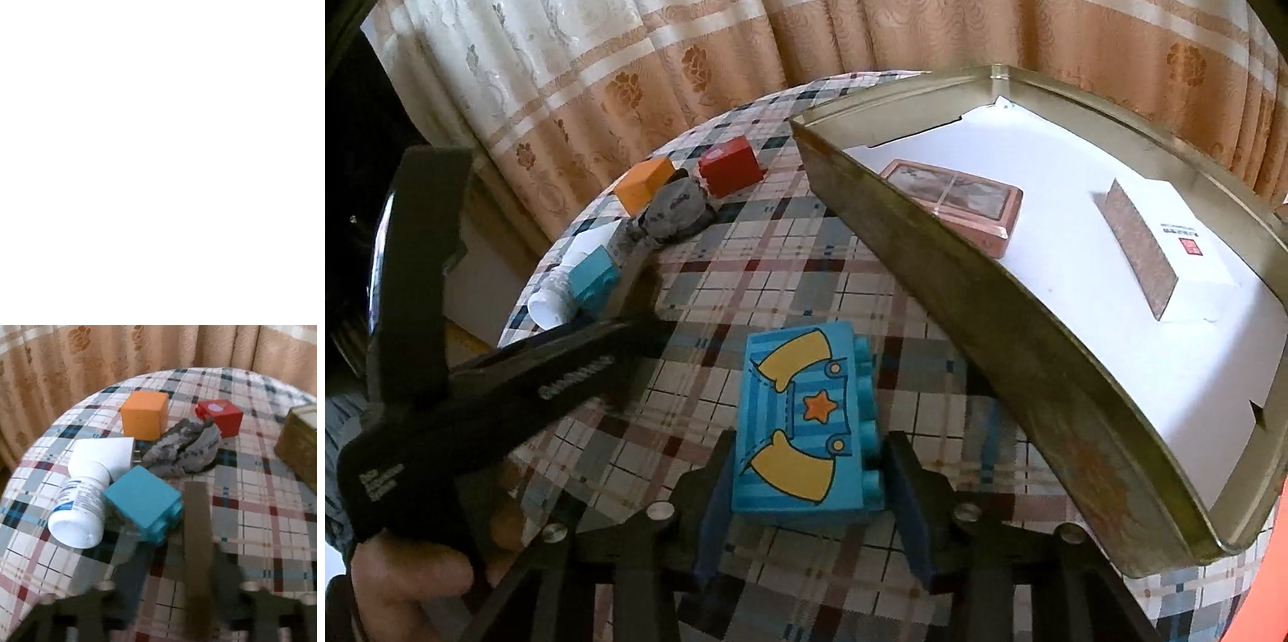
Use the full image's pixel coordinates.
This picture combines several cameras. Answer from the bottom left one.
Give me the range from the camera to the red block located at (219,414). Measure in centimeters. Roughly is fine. 18
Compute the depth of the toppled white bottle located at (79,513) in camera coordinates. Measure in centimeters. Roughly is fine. 10
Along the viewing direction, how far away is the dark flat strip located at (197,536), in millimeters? 108
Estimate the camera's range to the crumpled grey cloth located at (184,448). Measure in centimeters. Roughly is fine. 14
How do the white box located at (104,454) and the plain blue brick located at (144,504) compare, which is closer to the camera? plain blue brick
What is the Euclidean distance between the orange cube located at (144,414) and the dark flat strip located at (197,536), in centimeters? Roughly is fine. 12
